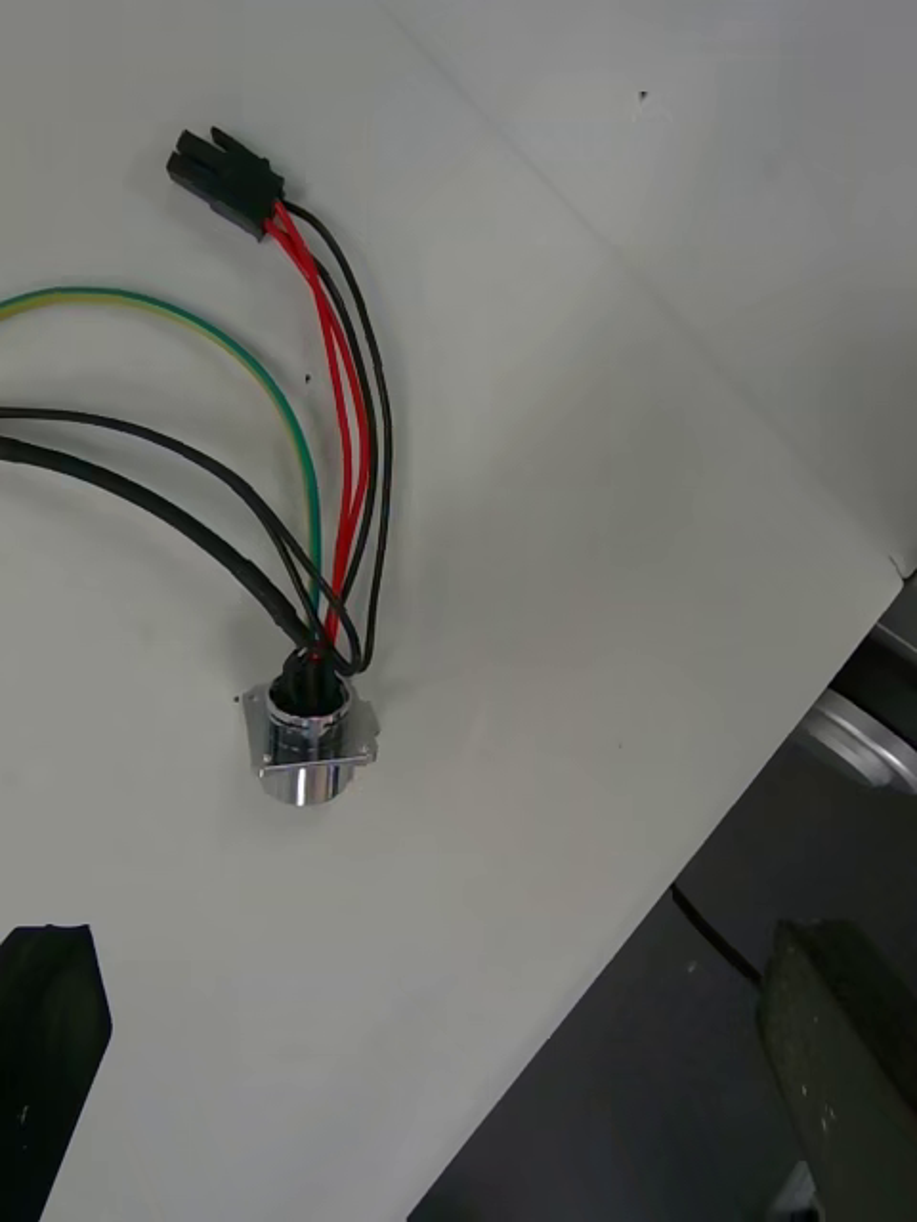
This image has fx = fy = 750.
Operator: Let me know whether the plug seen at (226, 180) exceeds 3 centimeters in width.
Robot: no
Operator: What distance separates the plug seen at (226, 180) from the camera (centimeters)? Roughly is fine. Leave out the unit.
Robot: 17
